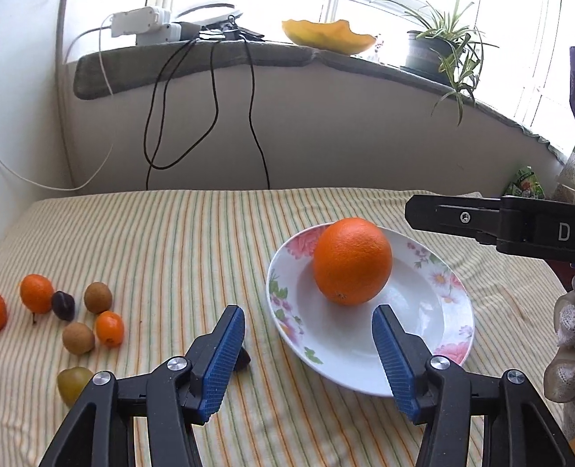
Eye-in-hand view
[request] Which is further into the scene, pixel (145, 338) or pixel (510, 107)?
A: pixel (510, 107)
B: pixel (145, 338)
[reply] A
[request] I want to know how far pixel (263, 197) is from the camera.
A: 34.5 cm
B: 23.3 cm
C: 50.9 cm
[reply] A
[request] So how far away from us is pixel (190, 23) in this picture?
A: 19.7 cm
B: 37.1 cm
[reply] B
